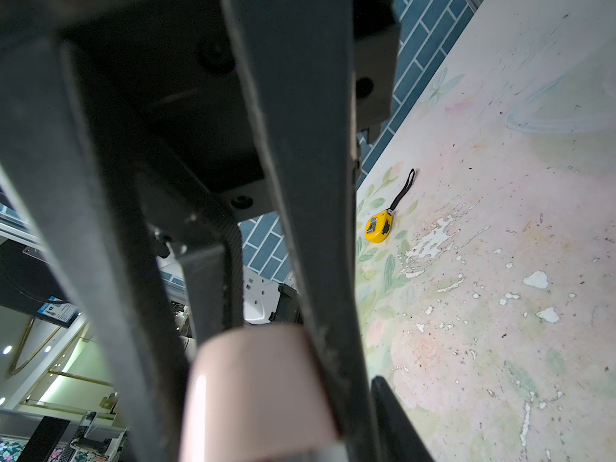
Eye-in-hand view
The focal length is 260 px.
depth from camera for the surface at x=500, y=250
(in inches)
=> 11.8 in
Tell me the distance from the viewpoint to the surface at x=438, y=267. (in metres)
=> 0.365 m
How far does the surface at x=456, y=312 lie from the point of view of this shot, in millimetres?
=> 311 mm
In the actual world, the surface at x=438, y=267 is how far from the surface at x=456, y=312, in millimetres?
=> 71 mm
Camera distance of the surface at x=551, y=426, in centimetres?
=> 19.5 cm
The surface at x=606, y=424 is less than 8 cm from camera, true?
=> Nope
